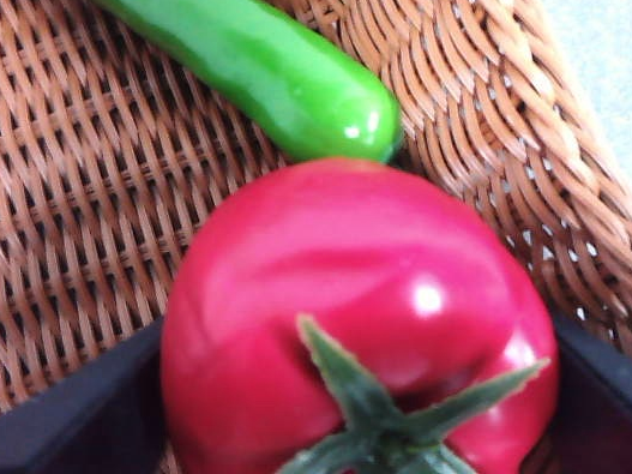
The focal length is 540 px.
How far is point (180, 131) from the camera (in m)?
0.162
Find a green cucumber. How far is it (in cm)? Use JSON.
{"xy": [196, 30], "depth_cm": 13.6}
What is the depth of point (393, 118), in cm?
13.8
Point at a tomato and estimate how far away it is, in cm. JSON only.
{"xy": [357, 312], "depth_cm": 7.6}
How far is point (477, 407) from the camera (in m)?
0.075
